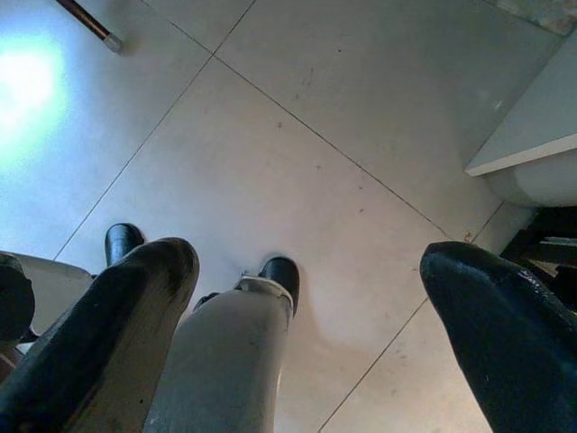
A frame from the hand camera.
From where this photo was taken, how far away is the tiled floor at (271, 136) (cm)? 63.9cm
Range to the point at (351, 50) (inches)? 24.7in
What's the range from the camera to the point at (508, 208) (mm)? 616mm
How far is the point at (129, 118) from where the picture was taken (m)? 0.657m
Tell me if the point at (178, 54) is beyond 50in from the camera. nope
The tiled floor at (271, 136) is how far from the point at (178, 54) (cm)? 22.4cm
